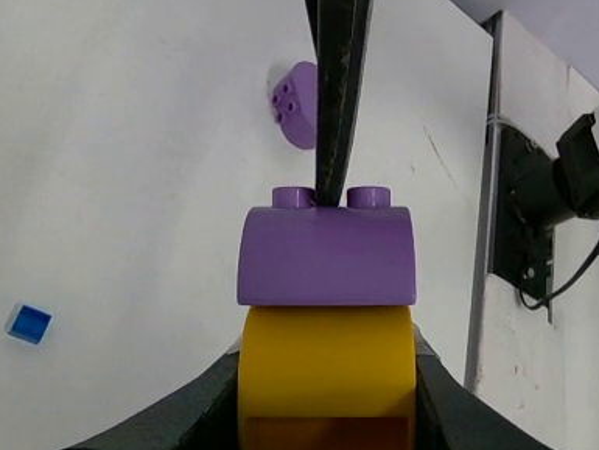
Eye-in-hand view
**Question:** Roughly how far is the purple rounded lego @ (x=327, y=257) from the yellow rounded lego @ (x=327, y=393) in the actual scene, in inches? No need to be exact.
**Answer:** 1

